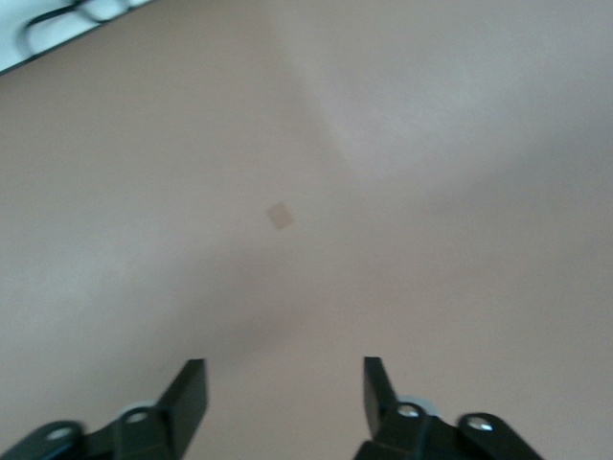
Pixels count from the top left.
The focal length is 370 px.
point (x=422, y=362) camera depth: 47.2 centimetres
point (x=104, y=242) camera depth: 44.3 centimetres
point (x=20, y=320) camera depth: 45.5 centimetres
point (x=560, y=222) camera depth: 44.9 centimetres
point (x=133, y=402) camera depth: 47.2 centimetres
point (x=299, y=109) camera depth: 42.5 centimetres
